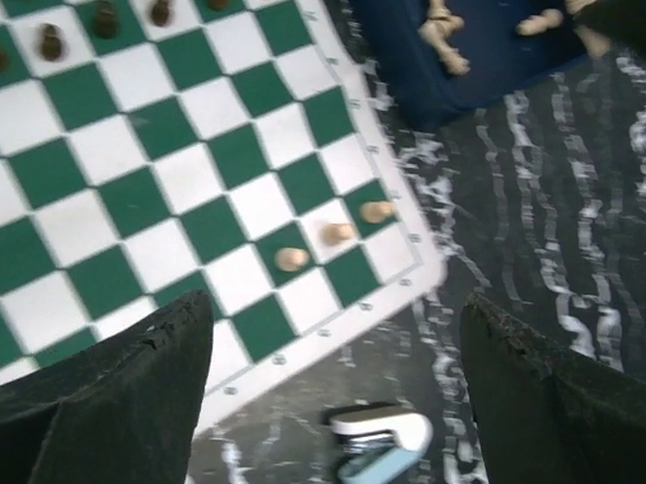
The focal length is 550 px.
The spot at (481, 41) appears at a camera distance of 46 cm.
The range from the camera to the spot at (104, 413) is 8 cm.
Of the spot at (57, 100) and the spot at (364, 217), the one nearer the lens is the spot at (57, 100).
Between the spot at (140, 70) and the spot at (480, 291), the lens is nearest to the spot at (140, 70).
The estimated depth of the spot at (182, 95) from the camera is 36 cm.
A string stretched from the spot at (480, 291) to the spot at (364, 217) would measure 12 cm.
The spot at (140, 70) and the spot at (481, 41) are 28 cm apart.
